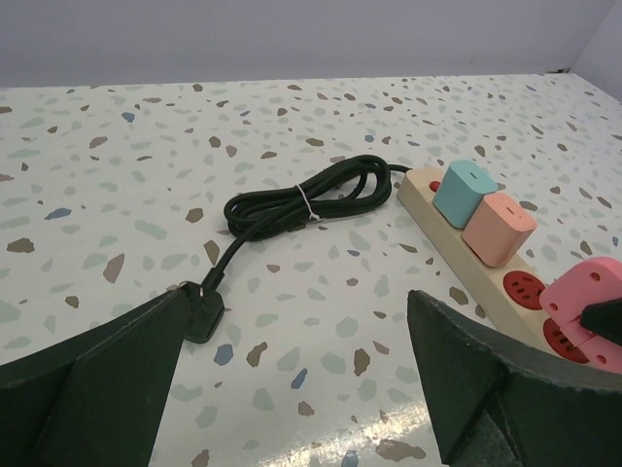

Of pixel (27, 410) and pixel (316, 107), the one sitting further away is pixel (316, 107).
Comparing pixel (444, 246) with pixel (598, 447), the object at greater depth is pixel (444, 246).
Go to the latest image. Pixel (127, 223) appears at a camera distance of 31.9 cm.
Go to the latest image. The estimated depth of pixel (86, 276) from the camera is 28.0 cm.
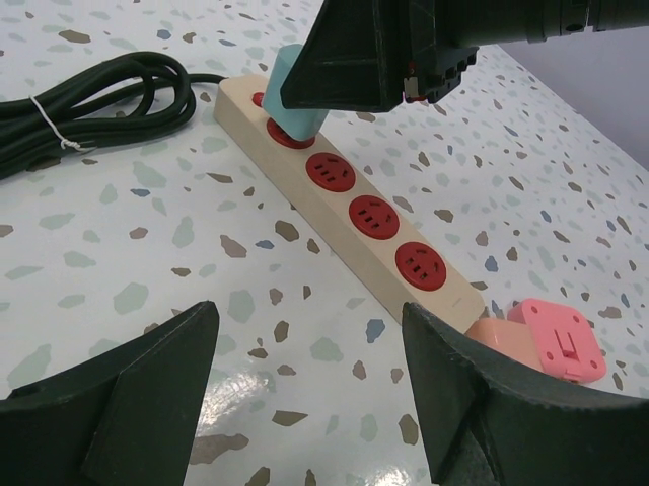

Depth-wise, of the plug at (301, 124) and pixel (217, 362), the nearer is pixel (217, 362).
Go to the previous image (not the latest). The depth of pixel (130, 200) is 33.7 cm.
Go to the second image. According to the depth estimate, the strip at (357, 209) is 26.6 cm from the camera.
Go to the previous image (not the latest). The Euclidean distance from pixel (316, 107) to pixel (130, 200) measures 26.6 cm.
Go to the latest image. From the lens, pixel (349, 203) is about 27.0 cm away.
